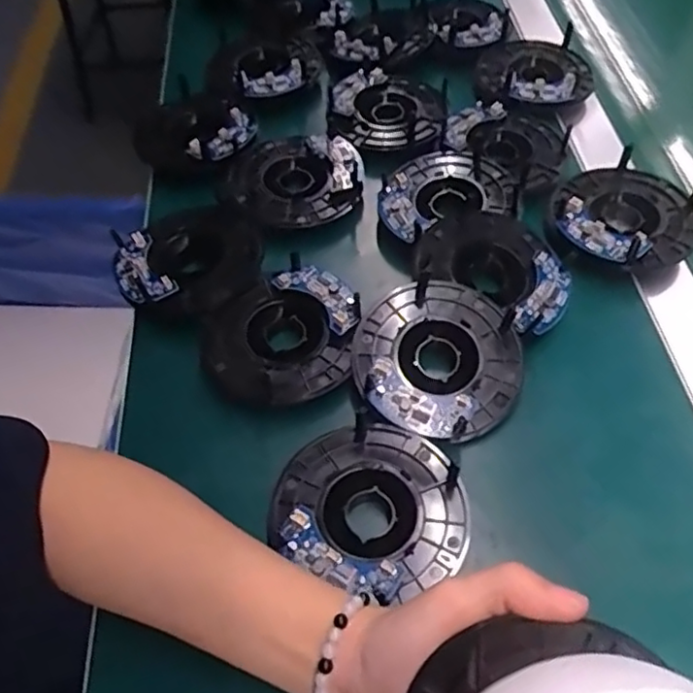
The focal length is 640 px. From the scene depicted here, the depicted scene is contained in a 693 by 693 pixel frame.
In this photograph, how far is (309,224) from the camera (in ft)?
1.540

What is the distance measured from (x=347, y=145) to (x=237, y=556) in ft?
1.081

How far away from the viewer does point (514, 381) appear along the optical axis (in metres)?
0.388

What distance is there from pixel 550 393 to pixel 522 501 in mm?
69

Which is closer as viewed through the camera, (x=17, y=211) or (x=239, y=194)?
(x=239, y=194)

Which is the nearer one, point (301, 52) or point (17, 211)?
point (301, 52)

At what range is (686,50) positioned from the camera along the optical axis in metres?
1.147

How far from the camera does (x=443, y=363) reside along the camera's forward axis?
393 millimetres

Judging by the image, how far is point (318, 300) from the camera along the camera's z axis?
0.412 m

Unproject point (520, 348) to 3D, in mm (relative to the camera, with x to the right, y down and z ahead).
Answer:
(108, 2, 396)

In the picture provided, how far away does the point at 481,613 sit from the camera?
0.742 ft

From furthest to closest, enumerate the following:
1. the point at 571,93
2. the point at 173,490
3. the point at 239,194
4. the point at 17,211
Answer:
1. the point at 17,211
2. the point at 571,93
3. the point at 239,194
4. the point at 173,490

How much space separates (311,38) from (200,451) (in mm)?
411

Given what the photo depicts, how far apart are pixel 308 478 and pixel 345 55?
0.404 m

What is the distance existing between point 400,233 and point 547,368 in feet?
0.456

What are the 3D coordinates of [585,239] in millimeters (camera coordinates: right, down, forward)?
(164, -73, 435)

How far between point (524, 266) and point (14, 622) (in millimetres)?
354

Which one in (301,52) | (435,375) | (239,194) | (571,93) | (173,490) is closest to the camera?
(173,490)

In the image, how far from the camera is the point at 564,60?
568mm

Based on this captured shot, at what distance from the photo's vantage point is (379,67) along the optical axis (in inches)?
21.89

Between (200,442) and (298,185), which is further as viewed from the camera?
(298,185)

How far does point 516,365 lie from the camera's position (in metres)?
0.392

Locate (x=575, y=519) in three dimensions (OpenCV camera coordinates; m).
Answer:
(0.127, 0.096, 0.353)
